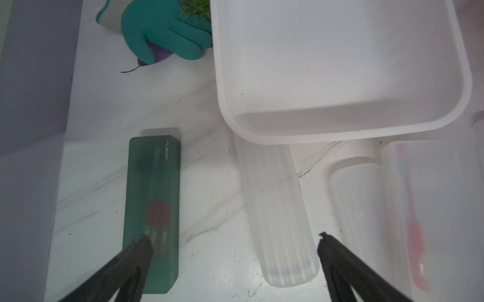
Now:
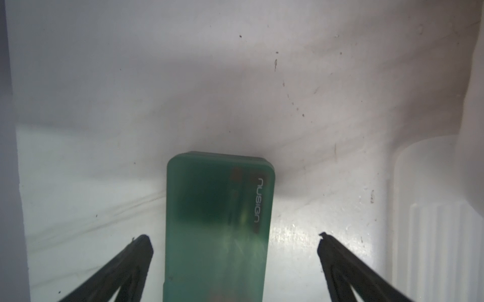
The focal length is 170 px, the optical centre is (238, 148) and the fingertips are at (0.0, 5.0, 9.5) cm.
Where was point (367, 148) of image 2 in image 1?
[222, 128]
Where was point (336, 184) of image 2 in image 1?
[212, 146]
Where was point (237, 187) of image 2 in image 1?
[158, 146]
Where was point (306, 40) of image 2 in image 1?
[191, 89]
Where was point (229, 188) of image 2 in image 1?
[155, 147]
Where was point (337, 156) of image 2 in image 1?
[210, 134]
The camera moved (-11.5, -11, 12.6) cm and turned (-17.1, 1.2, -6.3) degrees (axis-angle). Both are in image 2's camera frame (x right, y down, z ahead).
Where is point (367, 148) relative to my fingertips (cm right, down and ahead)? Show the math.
Same point in image 1: (222, 128)
Lens distortion: small
With the camera's turn undone = (222, 128) rotated by (17.1, -1.2, 6.3) degrees = (222, 71)
Disparity in x = 222 - 367 = -145 px
Pixels from centre = 222 - 238 = -16 px
Depth = (focal length * move right - pixels from centre * move ahead) / disparity = (170 * (-11.5) - (-16) * 12.6) / (-145) = (-1955 - (-201.6)) / (-145) = -1753.4 / (-145) = 12.1 cm
Right of the camera = (x - centre x) * depth / focal length = (367 - 238) * 12.1 / 170 = 9.2 cm
Down from the camera = (y - centre y) * depth / focal length = (148 - 148) * 12.1 / 170 = 0.0 cm
From the fingertips = (right, down, depth) - fingertips = (9.2, 0.0, 12.1) - (0.0, 5.0, 9.5) = (9.2, -5.0, 2.6) cm
Would the fingertips close on that exact spot? no
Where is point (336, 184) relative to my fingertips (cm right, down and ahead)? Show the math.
Same point in image 1: (212, 146)
Lens distortion: small
With the camera's turn undone = (212, 146) rotated by (17.1, -1.2, 6.3) degrees = (210, 90)
Disparity in x = 210 - 336 = -126 px
Pixels from centre = 210 - 238 = -28 px
Depth = (focal length * move right - pixels from centre * move ahead) / disparity = (170 * (-11.5) - (-28) * 12.6) / (-126) = (-1955 - (-352.8)) / (-126) = -1602.2 / (-126) = 12.7 cm
Right of the camera: about 7.3 cm
Down from the camera: about 2.5 cm
From the fingertips = (right, down, depth) - fingertips = (7.3, 2.5, 12.7) - (0.0, 5.0, 9.5) = (7.3, -2.5, 3.2) cm
Would the fingertips close on that exact spot? no
